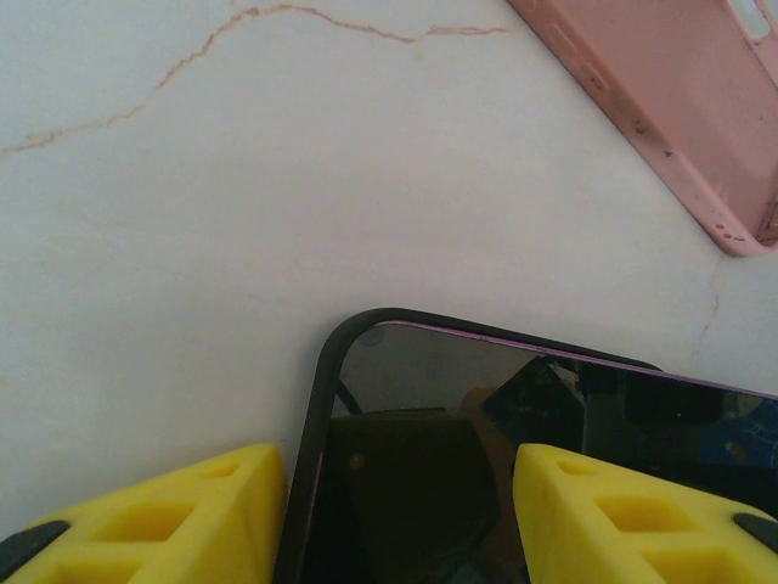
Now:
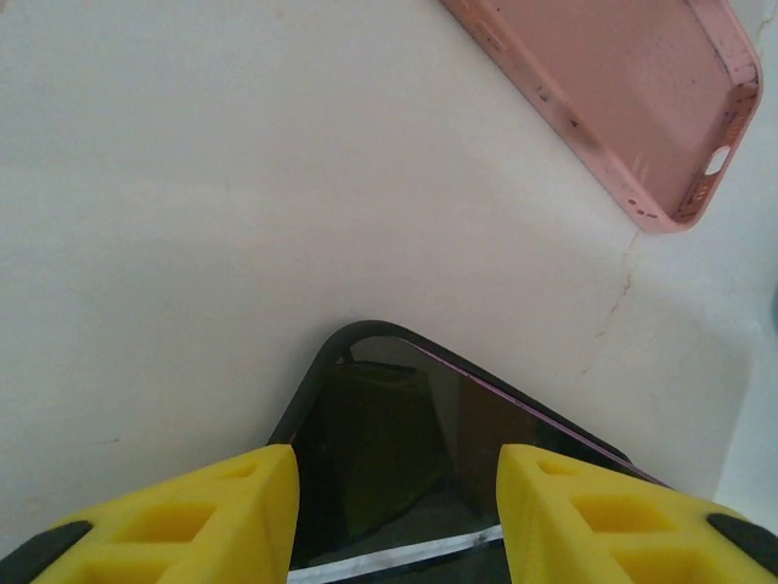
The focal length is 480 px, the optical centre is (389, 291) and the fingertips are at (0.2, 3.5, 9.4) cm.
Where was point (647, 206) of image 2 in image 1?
[735, 230]
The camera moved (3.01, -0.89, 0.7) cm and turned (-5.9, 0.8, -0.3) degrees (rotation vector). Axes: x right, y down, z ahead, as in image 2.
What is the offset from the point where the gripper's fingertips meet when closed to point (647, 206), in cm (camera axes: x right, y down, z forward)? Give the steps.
In image 1: (735, 230)
Lens distortion: small
Without the rotation = (735, 230) rotated by (5.9, -0.8, 0.3) degrees = (732, 182)
Parallax in x = 732 - 647 = 85 px
Pixels from centre = 732 - 389 = 343 px
Depth = (focal length * move right - pixels from centre * move ahead) / parallax = (480 * 3.01 - 343 * 0.7) / 85 = (1444.8 - 240.1) / 85 = 1204.7 / 85 = 14.2 cm
Right of the camera = (x - centre x) * depth / focal length = (647 - 389) * 14.2 / 480 = 7.6 cm
Down from the camera = (y - centre y) * depth / focal length = (206 - 291) * 14.2 / 480 = -2.5 cm
From the fingertips = (right, down, depth) - fingertips = (7.6, -2.5, 14.2) - (0.2, 3.5, 9.4) = (7.4, -6.0, 4.8) cm
Would the fingertips close on that exact spot? no
